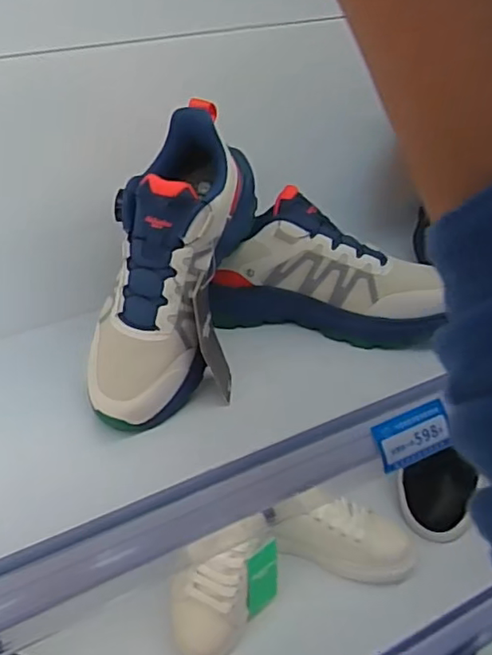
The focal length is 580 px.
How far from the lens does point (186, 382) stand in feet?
1.573

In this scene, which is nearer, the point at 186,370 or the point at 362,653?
the point at 186,370

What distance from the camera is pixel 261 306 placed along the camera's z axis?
23.85 inches

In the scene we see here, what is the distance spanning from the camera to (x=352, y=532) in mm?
773

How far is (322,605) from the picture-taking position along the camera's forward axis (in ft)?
2.490

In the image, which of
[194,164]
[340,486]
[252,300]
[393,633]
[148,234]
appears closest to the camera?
[148,234]

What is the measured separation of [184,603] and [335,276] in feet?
1.379

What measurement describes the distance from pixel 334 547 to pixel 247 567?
13.9 centimetres

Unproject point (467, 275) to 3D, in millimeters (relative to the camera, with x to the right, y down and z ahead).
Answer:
(68, -16, 194)

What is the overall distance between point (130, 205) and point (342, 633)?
59.8 centimetres

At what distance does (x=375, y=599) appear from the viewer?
0.755 m

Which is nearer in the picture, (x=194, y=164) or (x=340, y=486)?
(x=194, y=164)

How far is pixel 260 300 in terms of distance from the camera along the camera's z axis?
60.4cm

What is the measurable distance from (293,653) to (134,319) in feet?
1.701

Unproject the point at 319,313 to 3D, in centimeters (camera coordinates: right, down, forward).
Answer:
(6.8, -1.4, 58.2)

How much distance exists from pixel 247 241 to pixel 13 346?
320mm

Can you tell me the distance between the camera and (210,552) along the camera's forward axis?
2.174 ft

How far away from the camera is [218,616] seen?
673 millimetres

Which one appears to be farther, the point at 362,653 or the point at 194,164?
the point at 362,653

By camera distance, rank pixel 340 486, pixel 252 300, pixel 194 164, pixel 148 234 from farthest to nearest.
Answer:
pixel 340 486
pixel 252 300
pixel 194 164
pixel 148 234

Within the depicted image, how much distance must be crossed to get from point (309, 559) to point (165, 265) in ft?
1.634

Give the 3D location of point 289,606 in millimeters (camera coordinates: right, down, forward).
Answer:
(50, 355, 757)

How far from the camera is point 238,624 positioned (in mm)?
682
